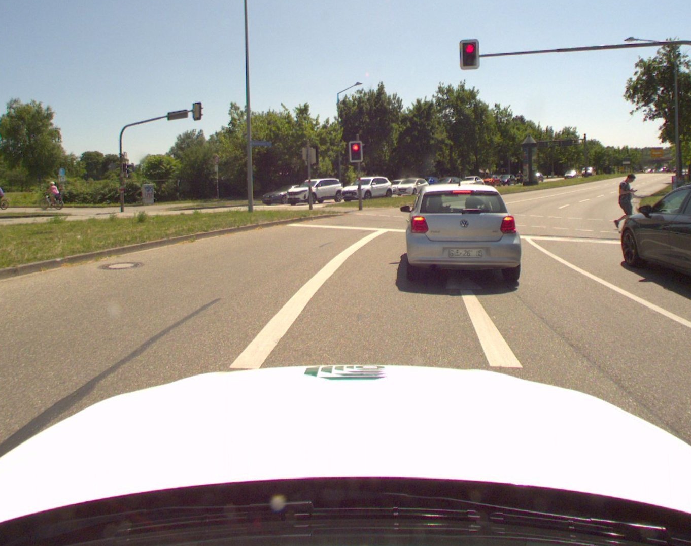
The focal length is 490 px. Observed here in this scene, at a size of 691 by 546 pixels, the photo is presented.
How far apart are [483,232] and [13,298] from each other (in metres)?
6.52

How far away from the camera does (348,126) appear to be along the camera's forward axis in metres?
46.2

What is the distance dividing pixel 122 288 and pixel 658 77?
123ft

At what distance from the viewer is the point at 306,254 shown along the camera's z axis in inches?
402

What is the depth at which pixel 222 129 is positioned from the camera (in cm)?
4233

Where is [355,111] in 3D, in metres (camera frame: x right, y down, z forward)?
(0.91, -15.78, 46.90)

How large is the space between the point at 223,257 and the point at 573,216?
14.2 m

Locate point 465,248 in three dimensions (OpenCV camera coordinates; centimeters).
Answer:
(168, -35, 703)

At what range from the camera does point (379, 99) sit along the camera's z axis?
152ft

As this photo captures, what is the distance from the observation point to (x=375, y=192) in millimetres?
32144

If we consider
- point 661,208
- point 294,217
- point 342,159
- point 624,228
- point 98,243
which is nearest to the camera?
point 661,208

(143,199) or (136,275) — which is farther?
(143,199)

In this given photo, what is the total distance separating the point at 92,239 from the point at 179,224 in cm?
375

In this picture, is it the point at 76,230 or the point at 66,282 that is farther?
the point at 76,230

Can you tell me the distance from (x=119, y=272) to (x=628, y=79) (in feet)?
126

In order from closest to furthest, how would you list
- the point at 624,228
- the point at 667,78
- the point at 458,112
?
the point at 624,228 → the point at 667,78 → the point at 458,112

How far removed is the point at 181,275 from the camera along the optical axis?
8.15m

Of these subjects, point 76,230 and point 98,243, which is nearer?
point 98,243

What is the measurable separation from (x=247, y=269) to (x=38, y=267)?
144 inches

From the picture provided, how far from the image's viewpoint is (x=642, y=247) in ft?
26.3

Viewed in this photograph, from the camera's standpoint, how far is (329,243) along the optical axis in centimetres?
1191

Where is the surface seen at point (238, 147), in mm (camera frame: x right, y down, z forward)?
(-9520, -10856, 41823)

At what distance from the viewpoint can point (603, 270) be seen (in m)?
8.15
